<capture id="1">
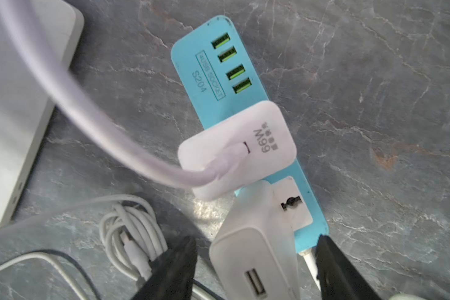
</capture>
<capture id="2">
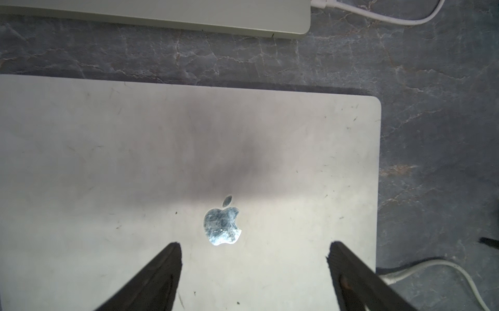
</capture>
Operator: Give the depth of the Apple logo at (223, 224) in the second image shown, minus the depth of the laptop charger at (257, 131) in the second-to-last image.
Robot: 43 mm
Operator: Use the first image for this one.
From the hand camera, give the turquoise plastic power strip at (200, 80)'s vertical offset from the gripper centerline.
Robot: up by 54 mm
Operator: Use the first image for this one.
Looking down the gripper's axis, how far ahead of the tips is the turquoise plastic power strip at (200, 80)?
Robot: 77 mm
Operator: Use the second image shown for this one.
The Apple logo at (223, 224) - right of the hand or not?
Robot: no
